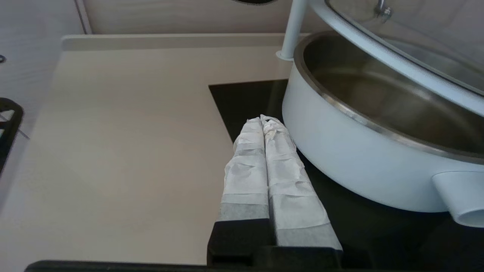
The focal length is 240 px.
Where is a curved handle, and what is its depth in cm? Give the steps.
Position in the image: (459, 184)
Edge pixels: (458, 171), (458, 223)
Size in the image = 223 − 171 = 52 px
Physical size ≈ 5.0 cm
Depth = focal length × physical size / size in the image = 240 × 5.0 / 52 = 23.1 cm
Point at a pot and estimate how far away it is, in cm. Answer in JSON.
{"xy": [390, 140], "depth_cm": 24.7}
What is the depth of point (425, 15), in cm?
51.7
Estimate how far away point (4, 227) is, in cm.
24.4
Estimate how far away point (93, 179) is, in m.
0.294
